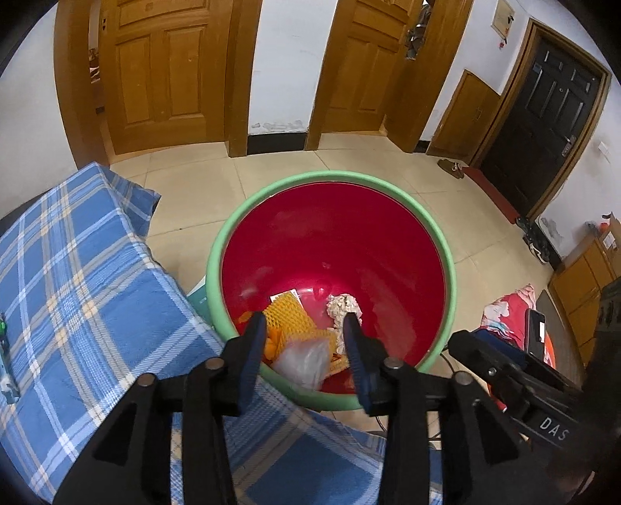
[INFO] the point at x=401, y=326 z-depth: 29 centimetres
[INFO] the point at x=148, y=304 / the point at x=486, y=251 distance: 156 centimetres
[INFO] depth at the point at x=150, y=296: 14 centimetres
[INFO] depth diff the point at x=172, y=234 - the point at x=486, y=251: -31 centimetres
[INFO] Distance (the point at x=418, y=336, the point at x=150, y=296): 26 centimetres
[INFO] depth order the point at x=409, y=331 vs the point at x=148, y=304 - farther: the point at x=409, y=331
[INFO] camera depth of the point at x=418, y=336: 24 centimetres
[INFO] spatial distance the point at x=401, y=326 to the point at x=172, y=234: 87 centimetres
